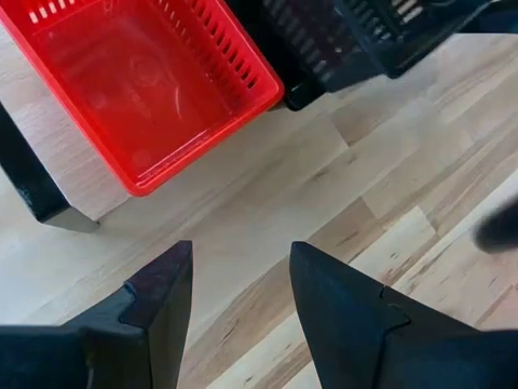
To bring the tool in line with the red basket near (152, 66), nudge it left.
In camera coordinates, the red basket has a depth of 27.3 cm.
